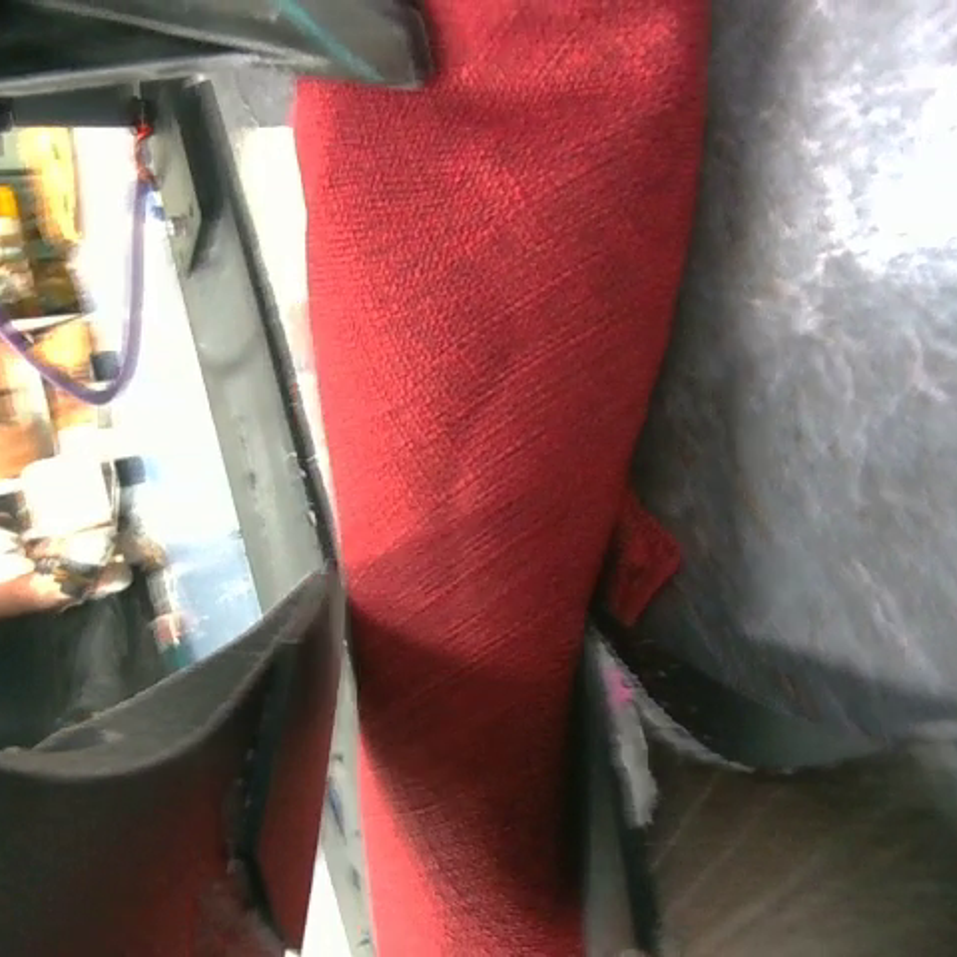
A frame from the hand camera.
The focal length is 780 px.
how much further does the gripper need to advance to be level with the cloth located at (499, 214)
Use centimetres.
about 1.2 cm
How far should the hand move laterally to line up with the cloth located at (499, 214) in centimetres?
0.8 cm right
